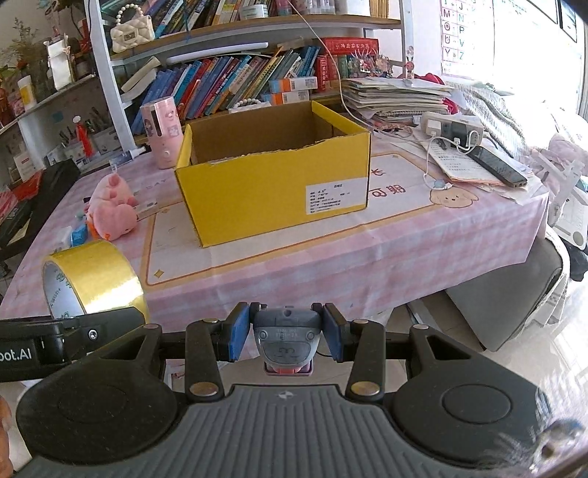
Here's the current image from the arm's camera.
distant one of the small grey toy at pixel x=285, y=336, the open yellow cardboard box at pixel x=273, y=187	The open yellow cardboard box
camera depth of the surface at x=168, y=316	32 cm
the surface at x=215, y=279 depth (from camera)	32 cm
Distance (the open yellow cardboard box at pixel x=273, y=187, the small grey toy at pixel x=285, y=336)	24 cm
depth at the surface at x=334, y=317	11 cm
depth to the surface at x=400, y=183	44 cm
